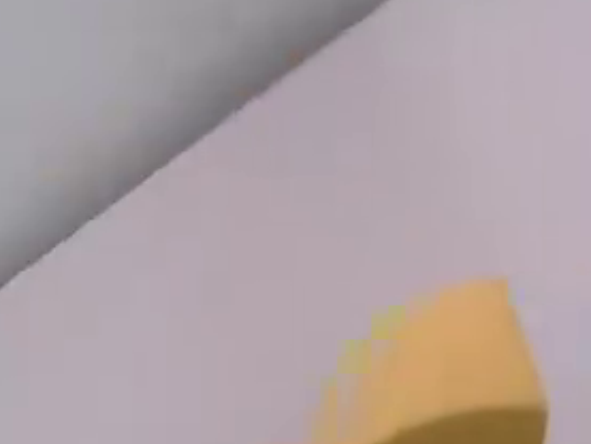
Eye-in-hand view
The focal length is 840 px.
Prompt: Point (579, 3) and point (252, 54): which one is nearer to the camera?
Response: point (579, 3)

Prompt: What is the depth value of point (280, 124)? Round it.
Response: 40 centimetres

Prompt: depth from camera for point (557, 195)
Round it.
Response: 32 centimetres

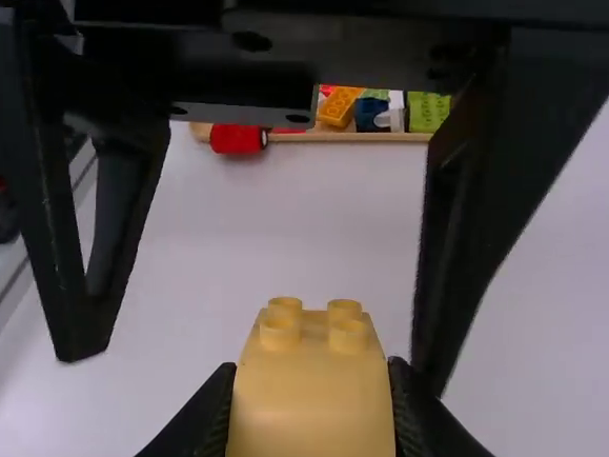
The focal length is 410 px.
Prompt: Point (377, 217) and point (553, 67): which one is nearer to the camera?
Response: point (553, 67)

Prompt: What is the depth value of the studded yellow block at (312, 421)? Round it.
Response: 8 centimetres

Prompt: depth from camera for point (535, 277)
Round it.
Response: 34 centimetres

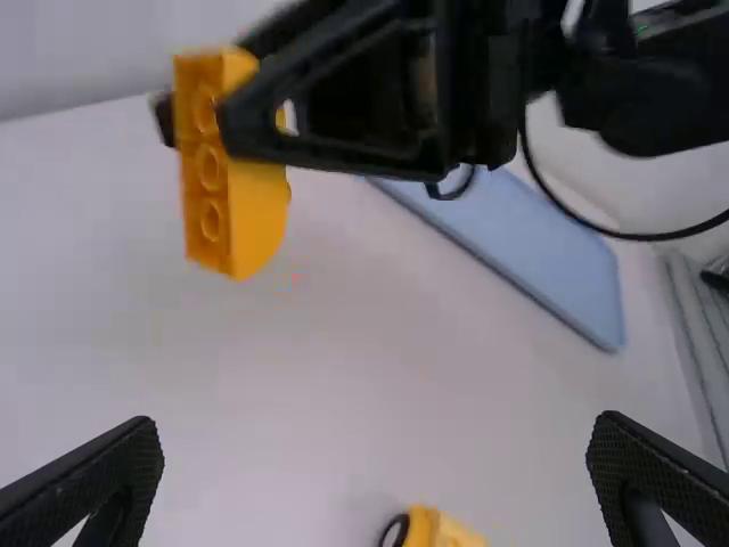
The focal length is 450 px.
Prompt: The yellow block at (252, 217) and point (428, 309): which one is nearer to the camera?
Response: the yellow block at (252, 217)

Prompt: What is the depth value of point (79, 286)? Round it.
Response: 26 centimetres

Prompt: depth from camera for point (132, 45)
Round it.
Response: 39 centimetres

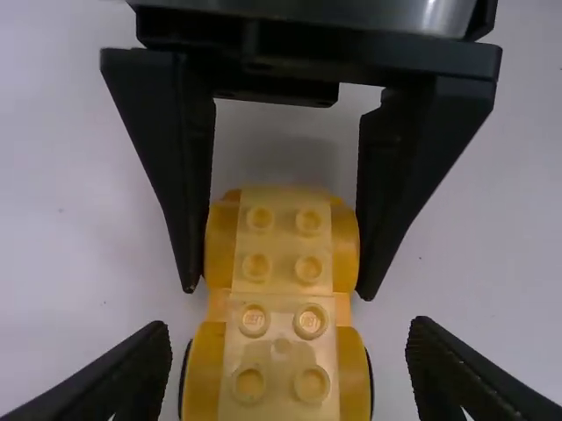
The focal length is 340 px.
Prompt: Point (37, 392) and the car at (281, 329): which one is nearer to the camera?
Response: the car at (281, 329)

Prompt: What is the depth value of point (162, 265)? Round it.
Response: 15 centimetres

Prompt: depth from camera for point (31, 147)
Round it.
Response: 16 centimetres

